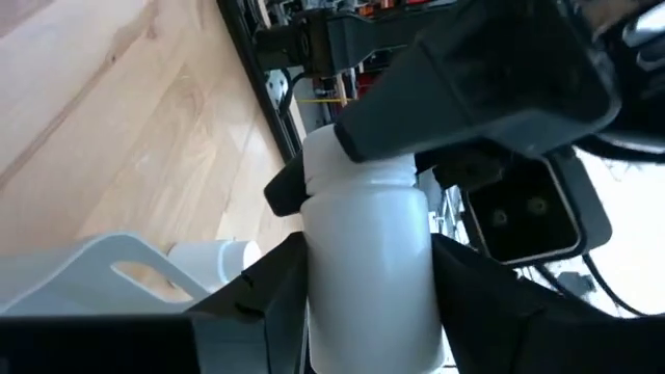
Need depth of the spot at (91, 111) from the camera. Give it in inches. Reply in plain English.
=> The estimated depth of the spot at (91, 111) from the camera is 8.6 inches.
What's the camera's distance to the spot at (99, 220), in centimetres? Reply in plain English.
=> From the viewpoint of this photo, the spot at (99, 220) is 21.6 centimetres away.
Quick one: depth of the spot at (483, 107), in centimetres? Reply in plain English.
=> In this image, the depth of the spot at (483, 107) is roughly 9.4 centimetres.
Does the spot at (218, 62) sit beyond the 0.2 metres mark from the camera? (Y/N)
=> Y
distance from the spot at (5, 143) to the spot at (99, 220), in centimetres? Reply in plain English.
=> Between the spot at (5, 143) and the spot at (99, 220), the distance is 6.7 centimetres.
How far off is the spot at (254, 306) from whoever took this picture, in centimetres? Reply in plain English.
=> From where the picture was taken, the spot at (254, 306) is about 6.1 centimetres away.
